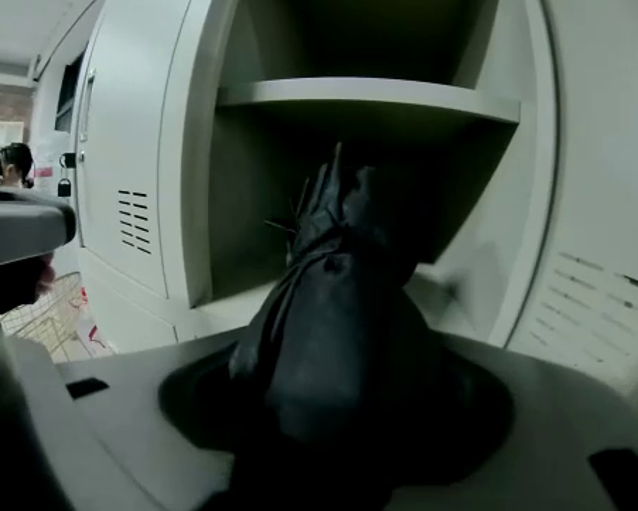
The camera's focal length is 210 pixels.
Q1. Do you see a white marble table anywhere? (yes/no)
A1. No

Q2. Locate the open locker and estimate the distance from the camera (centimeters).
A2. 204,146, 15.4 cm

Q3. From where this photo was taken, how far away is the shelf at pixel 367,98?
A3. 13.8 cm

